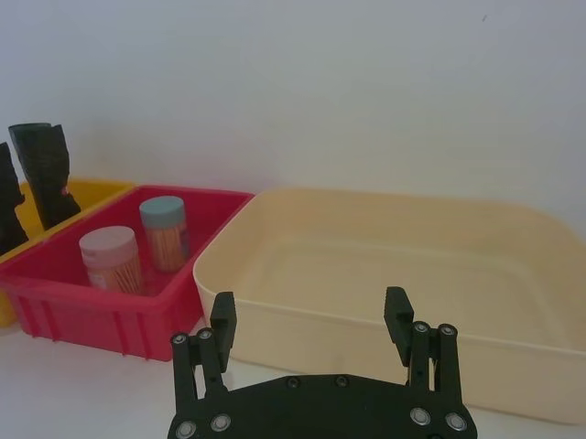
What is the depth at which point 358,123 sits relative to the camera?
44.6cm

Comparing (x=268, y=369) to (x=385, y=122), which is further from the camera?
(x=385, y=122)

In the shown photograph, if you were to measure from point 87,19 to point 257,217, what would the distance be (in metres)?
0.342

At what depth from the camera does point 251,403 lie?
4.13 inches

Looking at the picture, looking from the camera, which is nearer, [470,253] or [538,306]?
[538,306]

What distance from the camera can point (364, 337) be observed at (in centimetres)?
25.6

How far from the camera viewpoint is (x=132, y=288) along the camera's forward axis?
0.363 meters

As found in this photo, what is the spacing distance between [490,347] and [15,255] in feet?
1.356

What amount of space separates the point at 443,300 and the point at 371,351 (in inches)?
6.79

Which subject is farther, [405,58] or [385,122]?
[385,122]

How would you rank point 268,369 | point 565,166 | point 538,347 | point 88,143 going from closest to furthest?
point 538,347 → point 268,369 → point 565,166 → point 88,143

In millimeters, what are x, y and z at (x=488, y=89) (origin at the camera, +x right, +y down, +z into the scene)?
(218, -145, 400)

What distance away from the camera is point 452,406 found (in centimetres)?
10.3

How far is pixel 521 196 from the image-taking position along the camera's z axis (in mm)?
440

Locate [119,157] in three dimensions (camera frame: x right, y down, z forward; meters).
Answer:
(-0.262, -0.092, 0.542)

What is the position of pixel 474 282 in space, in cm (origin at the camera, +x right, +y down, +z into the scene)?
(21.5, 7.5, 42.5)

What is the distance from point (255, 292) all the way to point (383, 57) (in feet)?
1.002

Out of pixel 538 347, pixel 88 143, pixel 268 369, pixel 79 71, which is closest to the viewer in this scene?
pixel 538 347

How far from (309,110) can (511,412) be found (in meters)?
0.366

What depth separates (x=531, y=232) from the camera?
1.401ft

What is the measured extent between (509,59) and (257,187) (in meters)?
0.335

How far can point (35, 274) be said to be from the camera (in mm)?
356

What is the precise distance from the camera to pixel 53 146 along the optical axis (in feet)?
1.446
